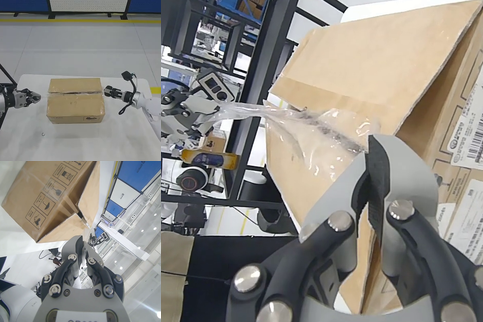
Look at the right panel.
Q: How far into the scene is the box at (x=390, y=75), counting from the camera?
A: That's 6.7 inches.
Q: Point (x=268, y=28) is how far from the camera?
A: Estimated at 40.5 inches.
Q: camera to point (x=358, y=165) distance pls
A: I'd say 4.5 inches.
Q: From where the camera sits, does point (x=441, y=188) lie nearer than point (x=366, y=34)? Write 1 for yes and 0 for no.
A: 1
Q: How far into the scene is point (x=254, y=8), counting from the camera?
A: It's 142.4 inches away.
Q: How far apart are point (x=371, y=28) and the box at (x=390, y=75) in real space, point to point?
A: I get 3.4 inches.
